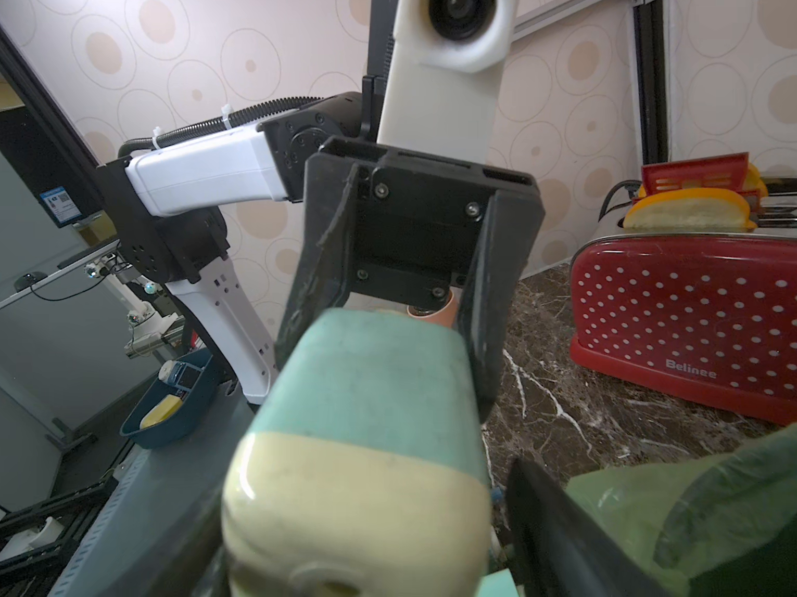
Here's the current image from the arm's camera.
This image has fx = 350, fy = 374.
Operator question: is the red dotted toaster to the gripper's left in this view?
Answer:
Nope.
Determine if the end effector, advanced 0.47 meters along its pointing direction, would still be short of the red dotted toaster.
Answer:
Nope.
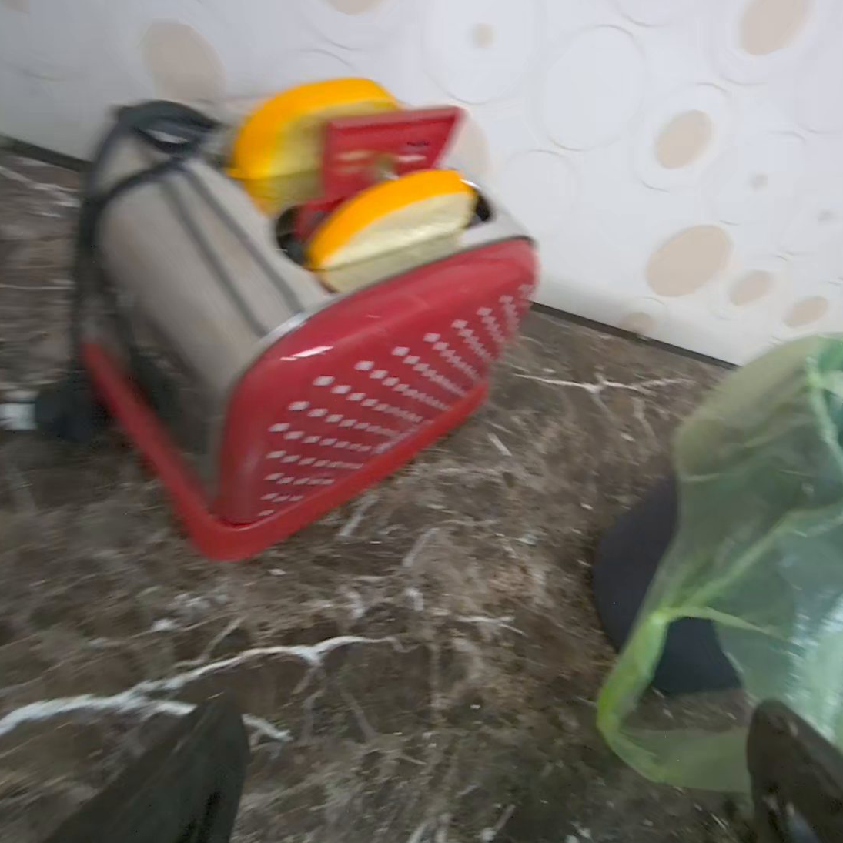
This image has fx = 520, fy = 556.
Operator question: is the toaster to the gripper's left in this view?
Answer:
Yep.
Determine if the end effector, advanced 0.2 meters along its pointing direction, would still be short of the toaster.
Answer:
Nope.
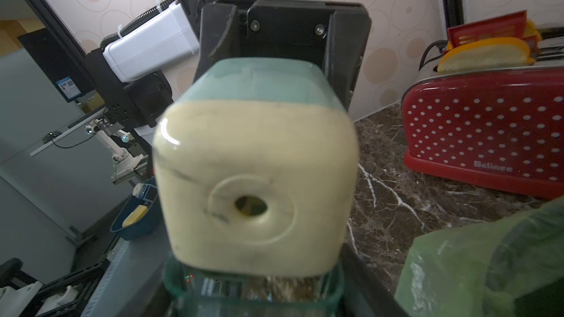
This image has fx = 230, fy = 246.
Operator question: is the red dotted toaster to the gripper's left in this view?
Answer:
Nope.
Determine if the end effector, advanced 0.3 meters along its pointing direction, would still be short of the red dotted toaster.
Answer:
Nope.
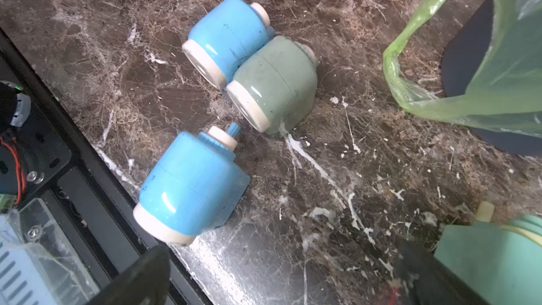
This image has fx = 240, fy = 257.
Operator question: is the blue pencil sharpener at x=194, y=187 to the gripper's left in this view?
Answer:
Yep.
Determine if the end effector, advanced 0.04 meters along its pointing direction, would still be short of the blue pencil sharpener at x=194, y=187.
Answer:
Yep.
